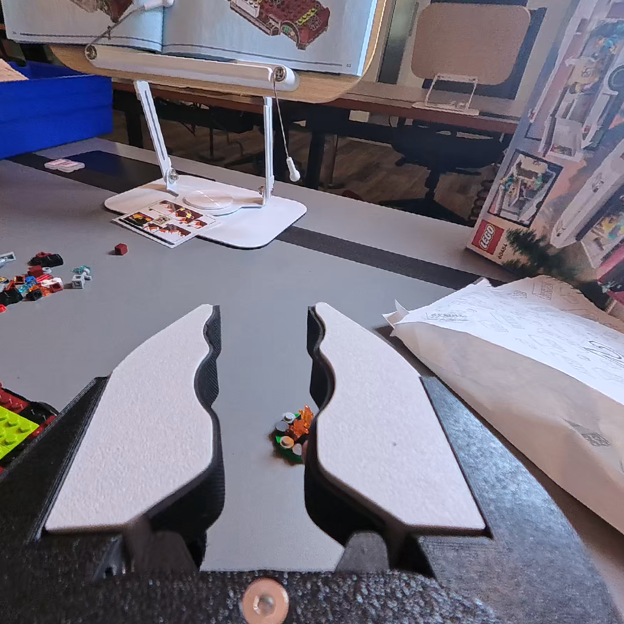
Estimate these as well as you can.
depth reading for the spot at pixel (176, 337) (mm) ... 104
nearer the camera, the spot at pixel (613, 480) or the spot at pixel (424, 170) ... spot at pixel (613, 480)
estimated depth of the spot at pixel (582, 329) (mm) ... 321
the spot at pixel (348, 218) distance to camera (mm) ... 529
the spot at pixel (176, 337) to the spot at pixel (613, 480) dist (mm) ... 233
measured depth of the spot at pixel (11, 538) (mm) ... 53
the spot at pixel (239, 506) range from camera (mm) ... 185
